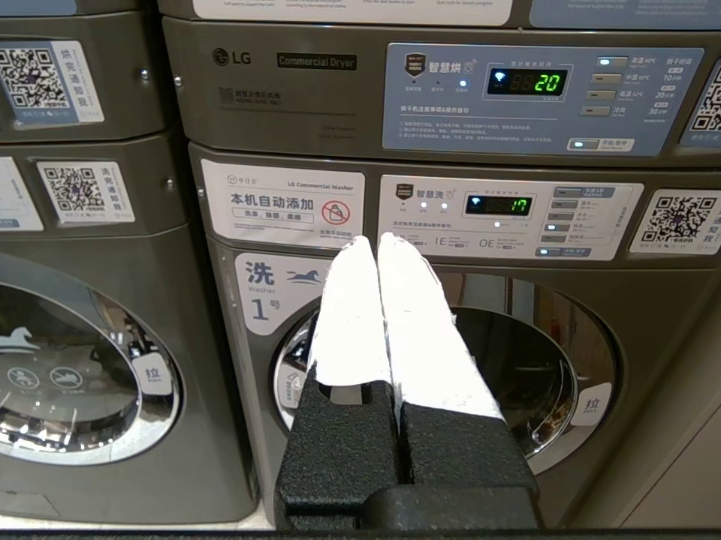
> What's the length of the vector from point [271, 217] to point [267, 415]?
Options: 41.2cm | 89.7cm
41.2cm
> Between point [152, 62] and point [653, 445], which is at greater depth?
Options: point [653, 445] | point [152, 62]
point [653, 445]
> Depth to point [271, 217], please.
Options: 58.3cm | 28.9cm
58.3cm
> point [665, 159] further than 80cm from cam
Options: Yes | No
No
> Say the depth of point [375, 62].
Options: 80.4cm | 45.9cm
45.9cm
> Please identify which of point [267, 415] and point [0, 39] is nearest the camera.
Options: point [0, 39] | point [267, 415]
point [0, 39]
